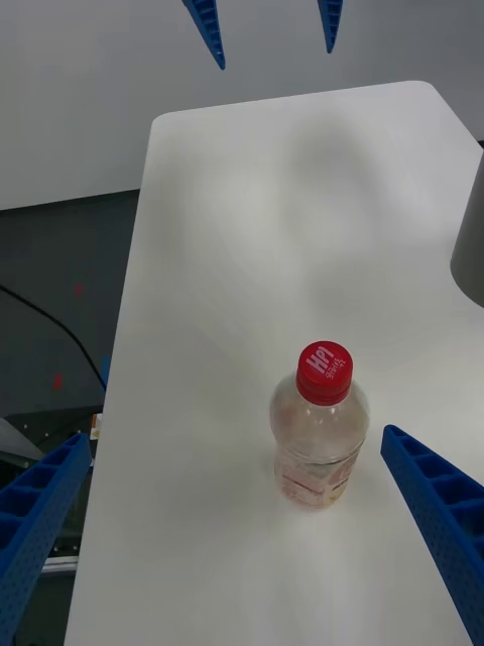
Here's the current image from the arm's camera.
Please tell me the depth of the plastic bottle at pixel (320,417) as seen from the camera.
~23.6 cm
